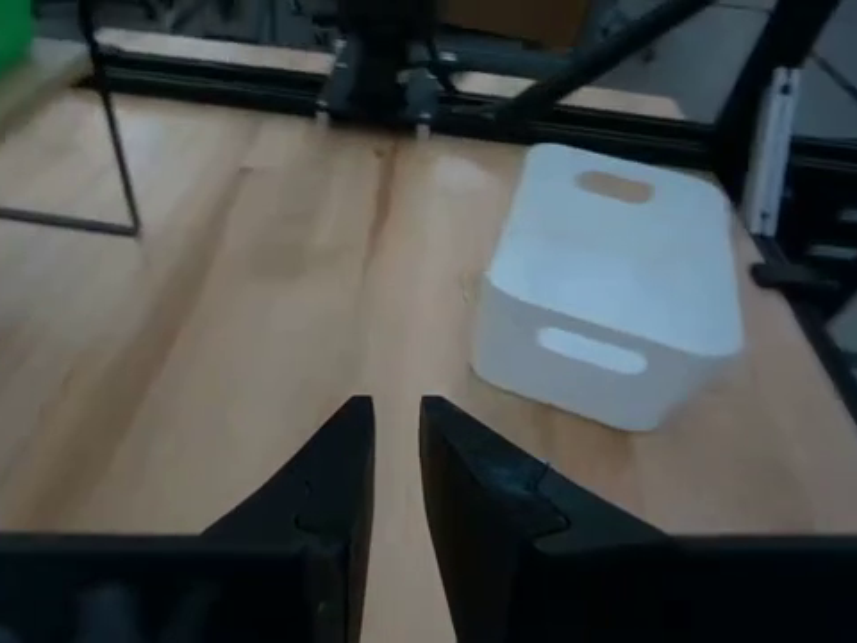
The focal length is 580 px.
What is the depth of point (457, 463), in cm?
8.1
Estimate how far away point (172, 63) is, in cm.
68.8
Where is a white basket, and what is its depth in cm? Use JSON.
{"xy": [607, 322], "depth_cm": 30.8}
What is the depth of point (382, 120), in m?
0.619
